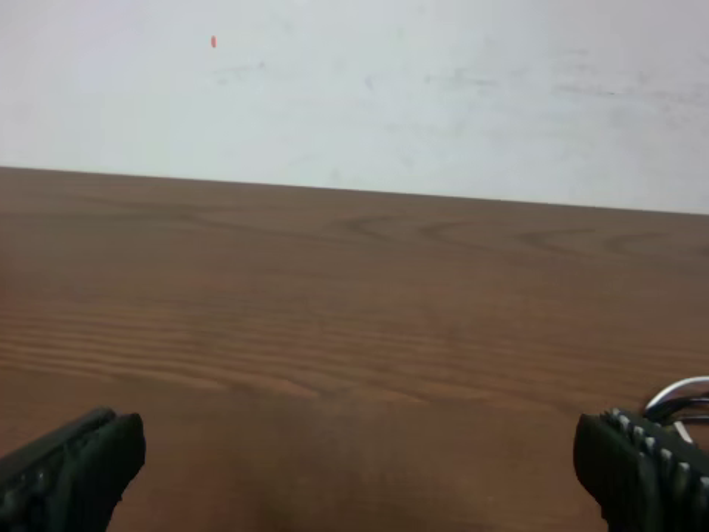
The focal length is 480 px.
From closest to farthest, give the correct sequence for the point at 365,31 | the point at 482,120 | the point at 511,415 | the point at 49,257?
the point at 511,415 < the point at 49,257 < the point at 365,31 < the point at 482,120

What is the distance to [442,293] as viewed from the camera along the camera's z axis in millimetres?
431

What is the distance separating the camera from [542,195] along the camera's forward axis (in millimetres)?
612

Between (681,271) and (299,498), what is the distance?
0.448 metres

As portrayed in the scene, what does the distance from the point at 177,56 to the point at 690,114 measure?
23.50 inches

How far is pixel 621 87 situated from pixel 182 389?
0.550 m

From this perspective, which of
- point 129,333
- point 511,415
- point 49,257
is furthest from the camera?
point 49,257

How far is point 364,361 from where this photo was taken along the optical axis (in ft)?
1.154

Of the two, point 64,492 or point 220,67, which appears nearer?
point 64,492

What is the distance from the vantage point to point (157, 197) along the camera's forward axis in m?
0.574

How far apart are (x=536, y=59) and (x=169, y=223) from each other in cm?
44.2

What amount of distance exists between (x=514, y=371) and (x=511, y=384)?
0.049 ft

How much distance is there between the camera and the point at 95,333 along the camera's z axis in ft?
1.194

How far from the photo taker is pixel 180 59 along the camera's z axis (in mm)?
551

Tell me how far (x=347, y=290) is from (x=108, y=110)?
0.395 meters

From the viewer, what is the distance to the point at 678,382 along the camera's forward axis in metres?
0.341

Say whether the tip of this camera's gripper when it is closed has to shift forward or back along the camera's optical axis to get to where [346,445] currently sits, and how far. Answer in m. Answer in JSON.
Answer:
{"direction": "forward", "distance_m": 0.195}

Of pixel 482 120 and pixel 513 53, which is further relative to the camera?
pixel 482 120

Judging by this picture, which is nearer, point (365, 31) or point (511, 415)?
point (511, 415)

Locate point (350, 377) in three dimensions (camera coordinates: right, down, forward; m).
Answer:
(-0.002, 0.078, 0.338)

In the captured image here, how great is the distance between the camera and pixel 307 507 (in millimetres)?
255

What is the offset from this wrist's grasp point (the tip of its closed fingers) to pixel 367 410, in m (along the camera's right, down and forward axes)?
(0.008, 0.061, 0.219)

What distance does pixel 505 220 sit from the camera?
564 mm

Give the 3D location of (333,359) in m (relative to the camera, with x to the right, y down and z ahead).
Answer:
(-0.015, 0.069, 0.352)

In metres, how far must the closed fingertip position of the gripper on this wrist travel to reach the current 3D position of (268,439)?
0.215

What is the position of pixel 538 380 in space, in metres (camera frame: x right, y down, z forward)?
(0.133, 0.083, 0.343)

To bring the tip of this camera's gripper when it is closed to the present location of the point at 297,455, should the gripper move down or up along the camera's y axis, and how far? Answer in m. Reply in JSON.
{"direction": "down", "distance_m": 0.078}
